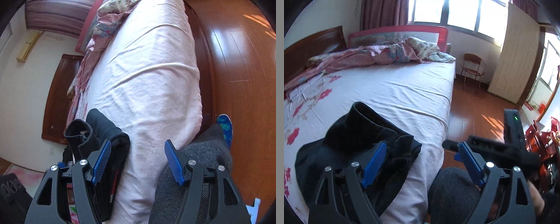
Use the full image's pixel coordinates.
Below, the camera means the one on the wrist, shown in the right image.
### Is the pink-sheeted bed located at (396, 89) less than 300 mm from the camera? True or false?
False

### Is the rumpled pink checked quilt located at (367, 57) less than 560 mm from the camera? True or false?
False

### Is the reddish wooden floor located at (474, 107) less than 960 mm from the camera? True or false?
False

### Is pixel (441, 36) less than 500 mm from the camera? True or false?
False

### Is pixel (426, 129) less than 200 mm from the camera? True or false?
False

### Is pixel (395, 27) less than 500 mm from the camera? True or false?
False

